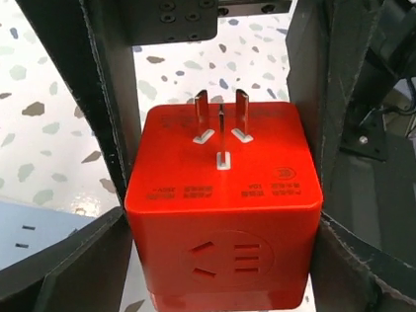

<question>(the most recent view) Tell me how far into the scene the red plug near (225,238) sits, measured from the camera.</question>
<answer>That's 12.0 cm.</answer>
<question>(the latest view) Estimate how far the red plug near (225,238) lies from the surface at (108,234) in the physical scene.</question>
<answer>Looks like 3.5 cm.</answer>
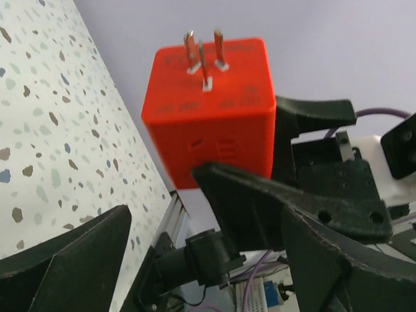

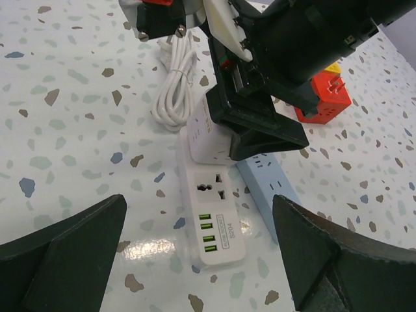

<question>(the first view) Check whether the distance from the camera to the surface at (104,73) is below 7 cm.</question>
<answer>No.</answer>
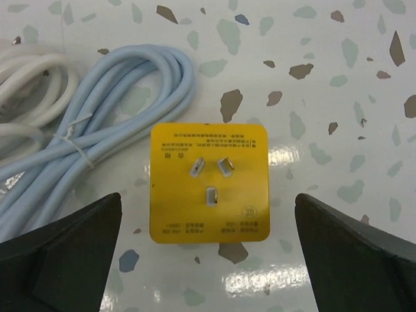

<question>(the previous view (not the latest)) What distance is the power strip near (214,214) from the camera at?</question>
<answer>I'd say 26.1 cm.</answer>
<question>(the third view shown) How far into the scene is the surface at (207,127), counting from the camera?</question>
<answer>About 23.7 cm from the camera.</answer>
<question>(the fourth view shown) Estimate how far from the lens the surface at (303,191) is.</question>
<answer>21.7 cm.</answer>
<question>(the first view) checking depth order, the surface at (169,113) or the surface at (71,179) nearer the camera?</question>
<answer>The surface at (169,113) sits closer.</answer>
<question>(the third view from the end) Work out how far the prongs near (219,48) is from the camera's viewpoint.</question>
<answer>Roughly 13.4 cm from the viewpoint.</answer>
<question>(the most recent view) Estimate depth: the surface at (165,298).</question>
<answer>Approximately 20.1 cm.</answer>
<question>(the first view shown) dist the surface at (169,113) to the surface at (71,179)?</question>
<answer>I'd say 19.8 cm.</answer>
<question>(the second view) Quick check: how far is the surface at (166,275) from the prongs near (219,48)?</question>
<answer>Looks like 43.3 cm.</answer>
